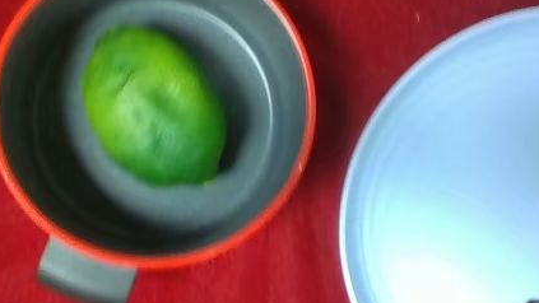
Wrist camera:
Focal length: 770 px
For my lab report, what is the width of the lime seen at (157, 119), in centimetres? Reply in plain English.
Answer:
From the image, the width of the lime seen at (157, 119) is estimated at 5.6 cm.
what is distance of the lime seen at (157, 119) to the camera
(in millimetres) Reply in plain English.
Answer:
The range from the camera to the lime seen at (157, 119) is 342 mm.
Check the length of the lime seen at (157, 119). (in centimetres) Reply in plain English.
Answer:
The actual length of the lime seen at (157, 119) is close to 8.3 cm.
